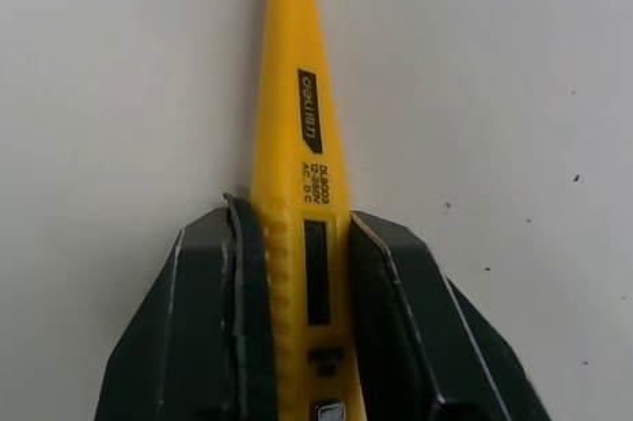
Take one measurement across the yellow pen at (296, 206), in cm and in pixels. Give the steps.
Real size ~ 1.8 cm
Edges: (252, 210), (348, 203)
Size in the image = sqrt((348 - 252)**2 + (210 - 203)**2) = 96 px
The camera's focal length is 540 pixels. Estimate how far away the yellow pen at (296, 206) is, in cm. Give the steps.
Distance = focal length * real size / size in the image = 540 * 1.8 / 96 = 10.1 cm
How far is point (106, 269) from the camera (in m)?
0.094
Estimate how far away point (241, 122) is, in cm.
10.1
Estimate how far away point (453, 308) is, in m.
0.067
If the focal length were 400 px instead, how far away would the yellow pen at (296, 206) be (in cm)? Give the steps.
Distance = focal length * real size / size in the image = 400 * 1.8 / 96 = 7.5 cm
